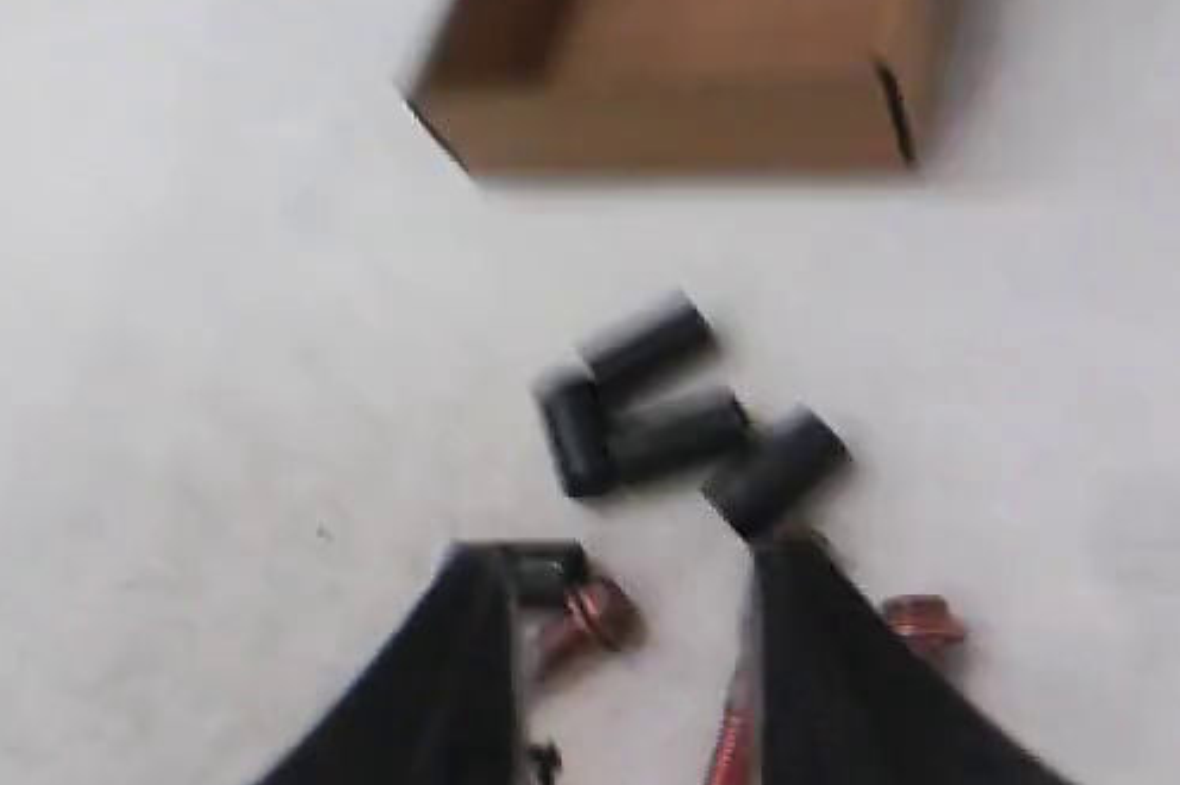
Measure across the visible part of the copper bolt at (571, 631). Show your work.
Physical size ≈ 2.5 cm
Edges: (535, 650), (631, 602)
Apparent size = √((631 - 535)² + (650 - 602)²) = 107 px
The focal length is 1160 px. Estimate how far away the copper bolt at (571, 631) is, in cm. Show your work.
Depth = focal length · physical size / apparent size = 1160 · 2.5 / 107 = 27.1 cm
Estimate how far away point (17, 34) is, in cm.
50.1
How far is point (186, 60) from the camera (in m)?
0.454
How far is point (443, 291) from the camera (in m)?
0.353
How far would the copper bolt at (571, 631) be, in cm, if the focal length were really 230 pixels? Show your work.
Depth = focal length · physical size / apparent size = 230 · 2.5 / 107 = 5.4 cm
